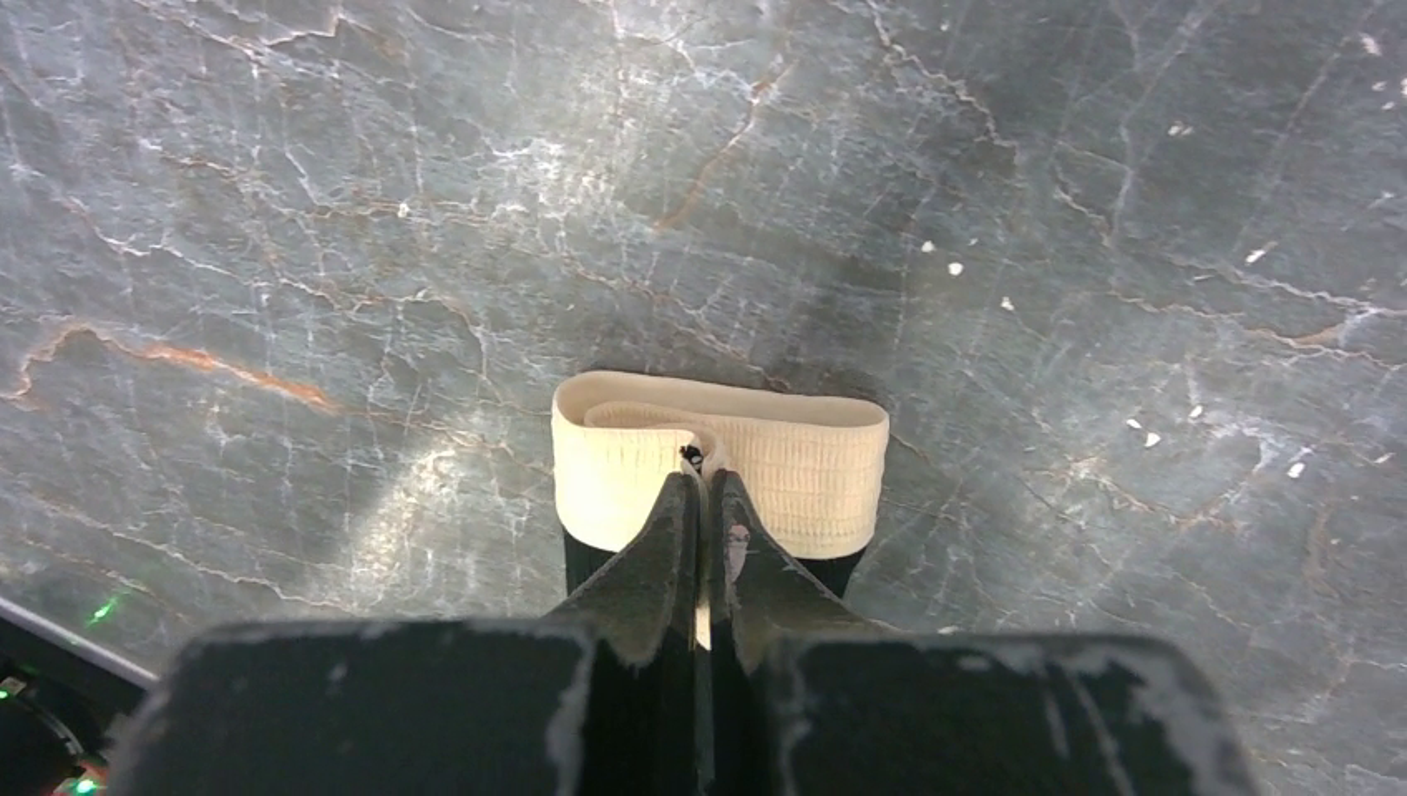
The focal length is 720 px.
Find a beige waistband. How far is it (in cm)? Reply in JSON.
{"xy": [803, 443], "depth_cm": 15.3}
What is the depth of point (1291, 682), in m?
0.185
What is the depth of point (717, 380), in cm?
16.9
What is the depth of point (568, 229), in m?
0.157
